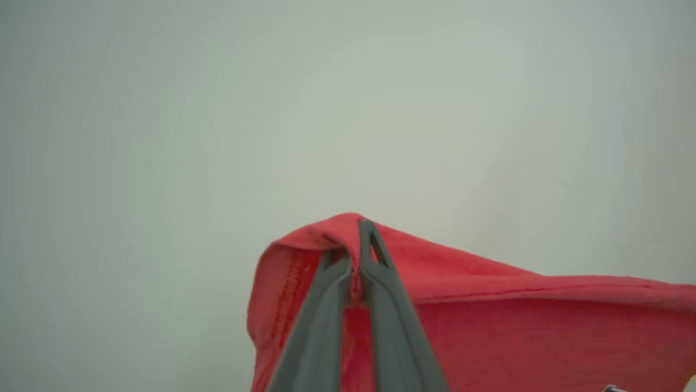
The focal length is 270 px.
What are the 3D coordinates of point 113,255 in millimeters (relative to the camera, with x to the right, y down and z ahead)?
(-330, 90, 373)

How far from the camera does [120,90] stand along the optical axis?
34.3cm

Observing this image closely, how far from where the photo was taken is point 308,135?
420mm

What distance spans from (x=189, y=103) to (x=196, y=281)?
258 millimetres

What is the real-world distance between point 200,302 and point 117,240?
0.147 m

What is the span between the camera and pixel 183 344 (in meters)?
0.407

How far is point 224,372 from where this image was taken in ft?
1.394

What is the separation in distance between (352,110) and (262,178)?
0.178 metres

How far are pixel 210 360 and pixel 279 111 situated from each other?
1.327 feet

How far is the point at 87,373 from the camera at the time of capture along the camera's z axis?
0.386m

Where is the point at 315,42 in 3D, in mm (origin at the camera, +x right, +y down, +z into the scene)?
(-45, -224, 400)

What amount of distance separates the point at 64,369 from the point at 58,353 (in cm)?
3.0

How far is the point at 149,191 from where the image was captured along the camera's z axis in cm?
37.3

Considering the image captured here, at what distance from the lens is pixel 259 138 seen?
403 mm

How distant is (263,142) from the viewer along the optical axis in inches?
15.97

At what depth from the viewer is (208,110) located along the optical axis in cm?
37.8

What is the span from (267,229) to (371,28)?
1.162 feet

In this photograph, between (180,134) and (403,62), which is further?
(403,62)

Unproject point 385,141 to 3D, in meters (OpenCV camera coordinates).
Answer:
(0.067, -0.084, 0.456)
